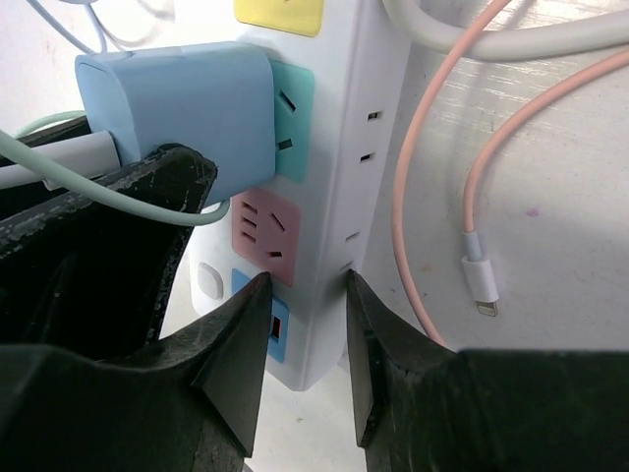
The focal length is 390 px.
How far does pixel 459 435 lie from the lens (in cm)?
3.5

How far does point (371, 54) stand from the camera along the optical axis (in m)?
0.101

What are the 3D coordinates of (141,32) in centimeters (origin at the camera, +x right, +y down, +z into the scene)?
(-9.3, -10.4, 19.7)

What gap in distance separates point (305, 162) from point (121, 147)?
50mm

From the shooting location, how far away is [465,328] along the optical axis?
134 millimetres

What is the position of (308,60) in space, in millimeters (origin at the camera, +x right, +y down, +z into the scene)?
(-4, -48, 106)

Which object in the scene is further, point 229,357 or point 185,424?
point 229,357

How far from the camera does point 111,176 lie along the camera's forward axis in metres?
0.081

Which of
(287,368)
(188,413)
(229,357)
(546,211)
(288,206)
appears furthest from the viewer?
(287,368)

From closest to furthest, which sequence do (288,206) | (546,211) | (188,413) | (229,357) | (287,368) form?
(188,413), (229,357), (546,211), (288,206), (287,368)

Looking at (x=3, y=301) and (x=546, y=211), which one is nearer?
(x=3, y=301)

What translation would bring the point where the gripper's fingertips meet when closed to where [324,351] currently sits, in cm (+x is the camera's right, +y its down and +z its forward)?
(0.6, 3.0, 1.1)

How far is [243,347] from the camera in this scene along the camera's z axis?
0.097 m

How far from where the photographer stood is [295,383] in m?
0.163

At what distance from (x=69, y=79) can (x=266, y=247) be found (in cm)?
23.2

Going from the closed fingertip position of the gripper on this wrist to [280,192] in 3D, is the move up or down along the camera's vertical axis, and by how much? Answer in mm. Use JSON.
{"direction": "up", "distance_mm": 32}

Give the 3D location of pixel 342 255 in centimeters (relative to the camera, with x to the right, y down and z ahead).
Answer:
(0.7, 0.7, 13.6)

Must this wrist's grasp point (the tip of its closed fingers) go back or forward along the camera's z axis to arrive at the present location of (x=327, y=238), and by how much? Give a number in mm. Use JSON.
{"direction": "back", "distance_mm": 24}

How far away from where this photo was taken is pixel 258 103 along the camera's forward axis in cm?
11.1

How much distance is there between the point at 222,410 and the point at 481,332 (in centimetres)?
9.1

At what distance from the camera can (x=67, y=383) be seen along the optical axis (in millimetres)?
37

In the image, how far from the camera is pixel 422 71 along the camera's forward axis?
0.113m

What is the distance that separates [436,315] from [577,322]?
1.73 inches

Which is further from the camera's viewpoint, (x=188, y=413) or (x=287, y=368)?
(x=287, y=368)

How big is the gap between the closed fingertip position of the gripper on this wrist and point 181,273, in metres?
0.144

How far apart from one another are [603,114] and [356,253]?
8.4cm

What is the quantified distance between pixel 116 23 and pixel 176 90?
0.533 feet
